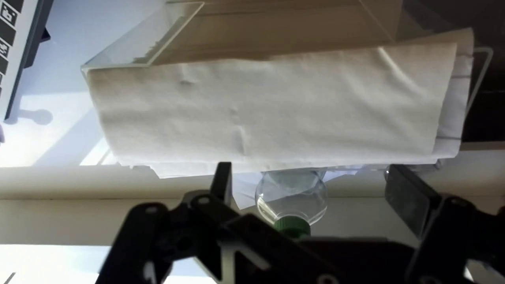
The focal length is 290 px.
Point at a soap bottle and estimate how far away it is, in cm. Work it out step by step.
Pixel: (291, 196)
Edges: (255, 203), (326, 203)
Apparent size = 326 - 255 = 71 px
True size ≈ 6.3 cm
Distance from the camera = focal length × true size / apparent size = 290 × 6.3 / 71 = 25.7 cm
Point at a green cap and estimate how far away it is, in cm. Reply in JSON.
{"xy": [292, 226], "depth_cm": 21.9}
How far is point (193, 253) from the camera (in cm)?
11.7
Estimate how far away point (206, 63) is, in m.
0.18
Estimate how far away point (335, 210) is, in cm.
49.0
